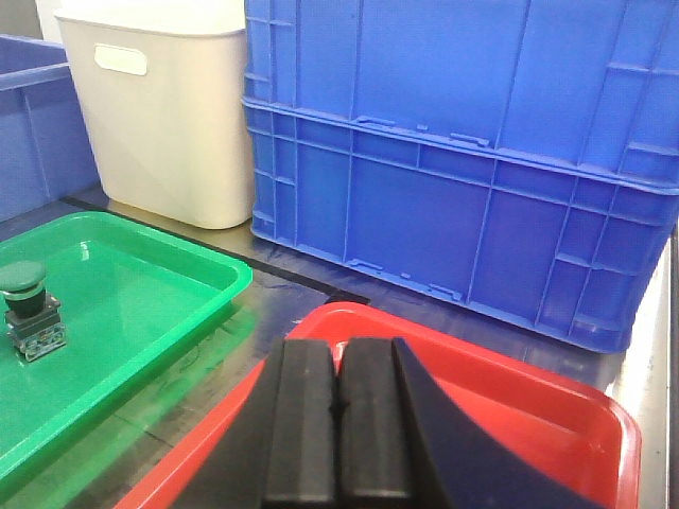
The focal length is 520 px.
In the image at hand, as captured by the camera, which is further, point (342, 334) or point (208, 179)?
point (208, 179)

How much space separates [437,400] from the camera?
0.298 feet

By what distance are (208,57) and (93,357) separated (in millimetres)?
306

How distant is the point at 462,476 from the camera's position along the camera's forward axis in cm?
6.8

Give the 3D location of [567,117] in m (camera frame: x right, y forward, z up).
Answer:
(0.177, 0.412, 0.098)

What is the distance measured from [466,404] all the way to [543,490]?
0.374 metres

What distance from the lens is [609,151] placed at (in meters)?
0.408

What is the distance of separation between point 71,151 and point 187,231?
0.690 ft

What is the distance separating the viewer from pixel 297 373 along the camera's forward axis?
100 mm

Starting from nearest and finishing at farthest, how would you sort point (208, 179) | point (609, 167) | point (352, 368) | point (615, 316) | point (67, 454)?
1. point (352, 368)
2. point (67, 454)
3. point (609, 167)
4. point (615, 316)
5. point (208, 179)

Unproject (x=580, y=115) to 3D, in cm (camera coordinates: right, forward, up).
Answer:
(18.6, 40.7, 9.8)

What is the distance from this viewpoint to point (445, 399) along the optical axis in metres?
0.092

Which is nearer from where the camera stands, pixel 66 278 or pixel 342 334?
pixel 342 334

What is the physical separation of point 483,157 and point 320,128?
0.536 feet

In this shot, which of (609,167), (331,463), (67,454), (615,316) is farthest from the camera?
(615,316)

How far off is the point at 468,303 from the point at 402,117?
19.3 cm

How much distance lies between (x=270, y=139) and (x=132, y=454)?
1.081ft

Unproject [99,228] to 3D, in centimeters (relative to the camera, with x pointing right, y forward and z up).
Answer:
(-27.4, 59.8, 1.5)

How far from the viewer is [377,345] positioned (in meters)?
0.116

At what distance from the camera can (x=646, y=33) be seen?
364 millimetres

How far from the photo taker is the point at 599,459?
0.365 m

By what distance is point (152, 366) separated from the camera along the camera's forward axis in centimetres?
42.5

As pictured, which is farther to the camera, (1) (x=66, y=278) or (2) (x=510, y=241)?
(1) (x=66, y=278)
